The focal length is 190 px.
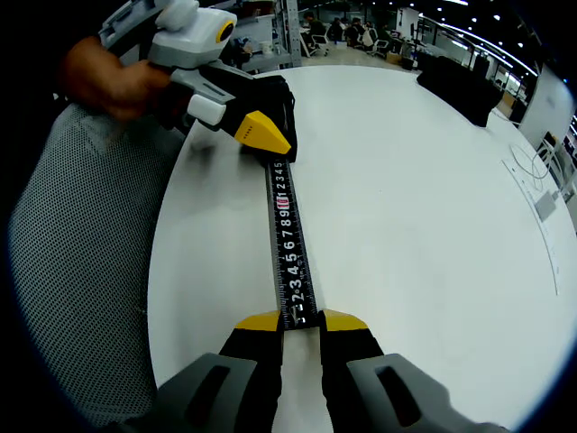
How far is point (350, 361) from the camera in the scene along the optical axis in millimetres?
59

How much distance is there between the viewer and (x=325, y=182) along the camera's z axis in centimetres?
18.3

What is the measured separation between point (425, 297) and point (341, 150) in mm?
175

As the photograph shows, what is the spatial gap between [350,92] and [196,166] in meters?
0.301

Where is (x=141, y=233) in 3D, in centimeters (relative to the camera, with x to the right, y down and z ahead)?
(-18.9, 1.4, 17.9)

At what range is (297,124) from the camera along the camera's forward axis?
241 mm

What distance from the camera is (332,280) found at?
0.136m

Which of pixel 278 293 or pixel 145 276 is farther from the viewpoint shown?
pixel 145 276

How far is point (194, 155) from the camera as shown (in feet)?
0.762

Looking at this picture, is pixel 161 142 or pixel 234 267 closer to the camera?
pixel 234 267

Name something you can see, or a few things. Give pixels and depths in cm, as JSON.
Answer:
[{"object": "case", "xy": [271, 95], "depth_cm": 14.8}]

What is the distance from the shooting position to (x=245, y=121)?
0.143 m

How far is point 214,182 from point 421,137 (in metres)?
0.287

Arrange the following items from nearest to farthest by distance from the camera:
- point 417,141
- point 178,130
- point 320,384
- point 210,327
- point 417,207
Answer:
point 320,384 → point 210,327 → point 417,207 → point 417,141 → point 178,130

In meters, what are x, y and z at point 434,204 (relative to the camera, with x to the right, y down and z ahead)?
(0.142, -0.018, 0.160)

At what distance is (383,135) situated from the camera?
218 mm

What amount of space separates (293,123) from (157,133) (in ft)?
0.753

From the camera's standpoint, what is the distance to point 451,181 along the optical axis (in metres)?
0.174
